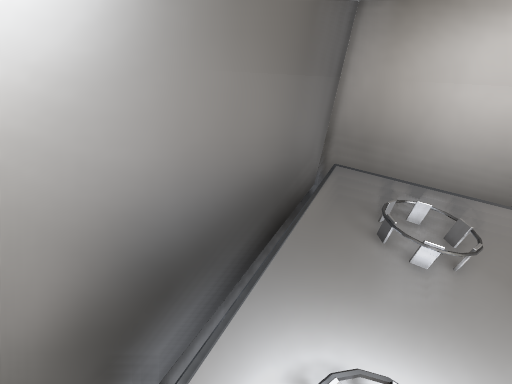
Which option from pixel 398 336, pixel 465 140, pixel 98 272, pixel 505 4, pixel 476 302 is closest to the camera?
pixel 98 272

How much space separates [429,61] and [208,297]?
0.617m

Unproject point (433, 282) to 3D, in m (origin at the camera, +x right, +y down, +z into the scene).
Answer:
(0.195, 0.100, 0.207)

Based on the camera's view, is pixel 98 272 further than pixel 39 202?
Yes

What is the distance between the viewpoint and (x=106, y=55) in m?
0.092

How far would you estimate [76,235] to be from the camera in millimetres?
105

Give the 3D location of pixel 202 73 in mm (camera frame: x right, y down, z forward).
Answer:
(-40, -88, 140)

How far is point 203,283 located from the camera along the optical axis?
0.238m

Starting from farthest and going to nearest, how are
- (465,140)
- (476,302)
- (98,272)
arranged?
(465,140) > (476,302) > (98,272)

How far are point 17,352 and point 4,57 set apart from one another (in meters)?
0.141

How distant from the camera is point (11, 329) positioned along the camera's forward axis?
9.4 cm

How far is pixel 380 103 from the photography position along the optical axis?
46.9 centimetres

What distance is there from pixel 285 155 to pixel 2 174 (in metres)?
0.309

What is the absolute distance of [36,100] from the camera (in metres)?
0.078

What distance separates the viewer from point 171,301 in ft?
0.641

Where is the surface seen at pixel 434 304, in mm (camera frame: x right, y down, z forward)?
(177, 112, 187)

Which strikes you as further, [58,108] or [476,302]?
[476,302]

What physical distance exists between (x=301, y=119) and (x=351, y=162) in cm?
30.0

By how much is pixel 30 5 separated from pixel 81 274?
12.8 centimetres

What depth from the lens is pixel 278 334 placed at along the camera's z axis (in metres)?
0.159

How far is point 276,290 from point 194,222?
0.108 metres

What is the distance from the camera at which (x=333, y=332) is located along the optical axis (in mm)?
162

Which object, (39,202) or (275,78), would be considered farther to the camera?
(275,78)
